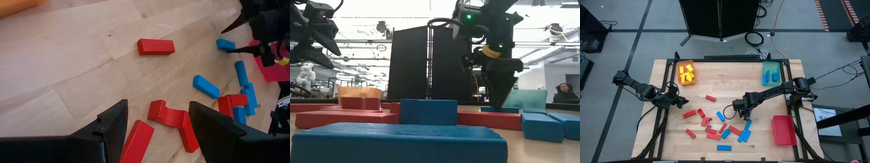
**How far does the arm still need to advance before the fingertips are even with the red blocks at pixel (170,117)?**
11.6 centimetres

**aim check on the red blocks at pixel (170,117), tolerance 5 centimetres
Return a boolean.**
false

